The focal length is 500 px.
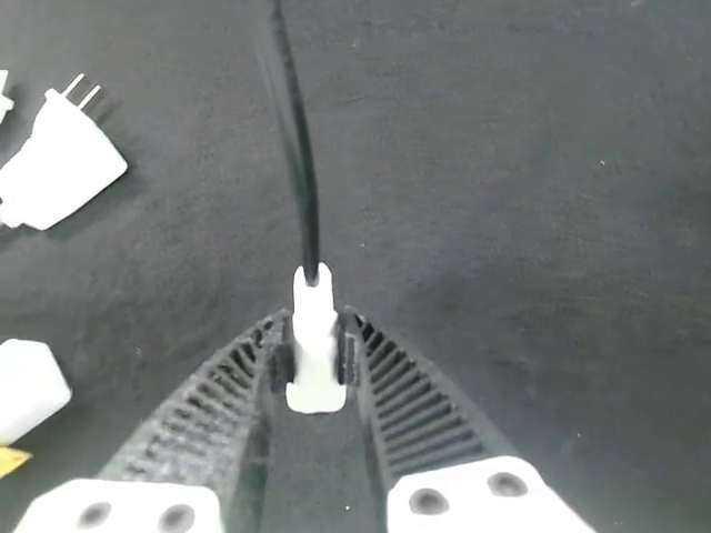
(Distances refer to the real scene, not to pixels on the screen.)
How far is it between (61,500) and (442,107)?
0.198 metres

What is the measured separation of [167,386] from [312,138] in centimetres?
12.0

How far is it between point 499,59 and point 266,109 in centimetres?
10.7

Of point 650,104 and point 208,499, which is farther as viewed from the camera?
point 650,104

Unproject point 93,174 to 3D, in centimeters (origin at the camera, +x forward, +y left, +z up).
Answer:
(21.7, 10.9, 3.7)

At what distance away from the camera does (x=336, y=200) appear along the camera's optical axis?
21.4 cm

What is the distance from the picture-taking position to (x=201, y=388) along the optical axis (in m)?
0.100

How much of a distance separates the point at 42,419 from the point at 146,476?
0.151 metres

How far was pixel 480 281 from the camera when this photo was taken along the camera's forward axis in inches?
7.70

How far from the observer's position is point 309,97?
0.231 m

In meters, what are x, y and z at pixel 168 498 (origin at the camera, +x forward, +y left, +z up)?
(0.074, 0.026, -0.035)

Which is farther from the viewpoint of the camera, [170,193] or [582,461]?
[170,193]

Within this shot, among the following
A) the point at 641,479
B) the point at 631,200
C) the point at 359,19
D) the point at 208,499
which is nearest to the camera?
the point at 208,499

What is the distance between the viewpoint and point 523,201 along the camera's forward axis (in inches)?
7.99

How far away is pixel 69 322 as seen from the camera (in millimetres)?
212

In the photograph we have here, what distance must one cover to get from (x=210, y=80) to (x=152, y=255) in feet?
0.291

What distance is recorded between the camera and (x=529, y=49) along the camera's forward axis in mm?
224

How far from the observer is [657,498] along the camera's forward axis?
0.166 m

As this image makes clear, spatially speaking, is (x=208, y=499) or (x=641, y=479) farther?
(x=641, y=479)

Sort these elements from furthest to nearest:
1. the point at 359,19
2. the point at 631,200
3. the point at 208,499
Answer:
the point at 359,19 → the point at 631,200 → the point at 208,499

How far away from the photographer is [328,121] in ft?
0.741

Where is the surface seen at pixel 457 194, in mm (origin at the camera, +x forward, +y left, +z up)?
(208, -44, 27)

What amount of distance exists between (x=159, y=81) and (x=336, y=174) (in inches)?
4.01
